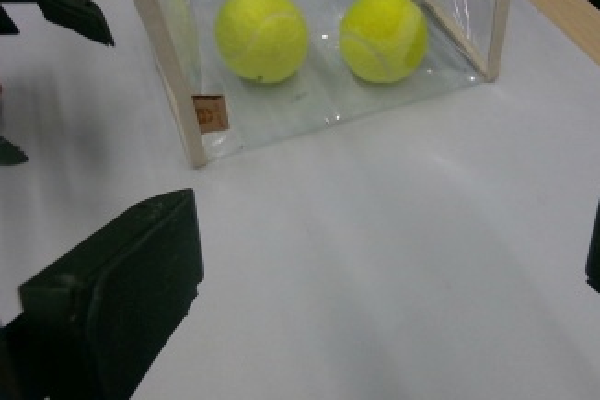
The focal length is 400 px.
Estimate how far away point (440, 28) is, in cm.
37.2
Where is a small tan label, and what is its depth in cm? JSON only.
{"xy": [210, 104], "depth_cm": 23.3}
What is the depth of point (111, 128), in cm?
28.2
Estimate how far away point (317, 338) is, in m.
0.217
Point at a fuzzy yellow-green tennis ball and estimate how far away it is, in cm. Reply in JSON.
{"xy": [262, 35], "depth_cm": 27.3}
